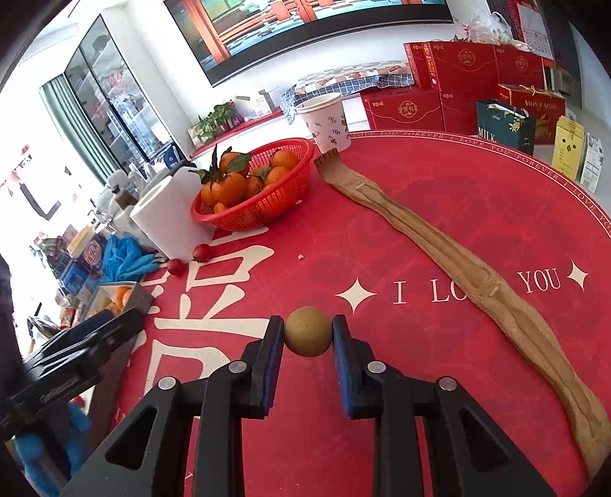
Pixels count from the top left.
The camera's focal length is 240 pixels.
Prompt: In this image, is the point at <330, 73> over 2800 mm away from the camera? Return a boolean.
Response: False

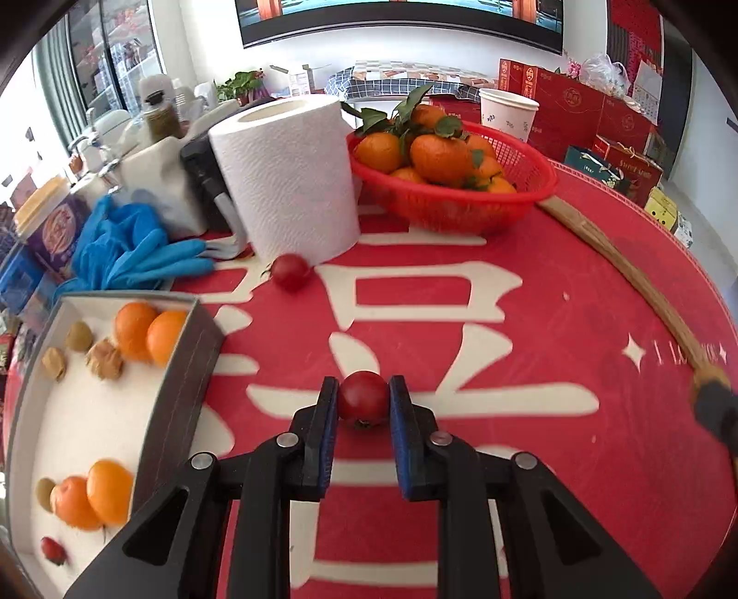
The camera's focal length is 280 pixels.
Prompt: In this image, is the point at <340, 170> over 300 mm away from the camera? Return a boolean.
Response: False

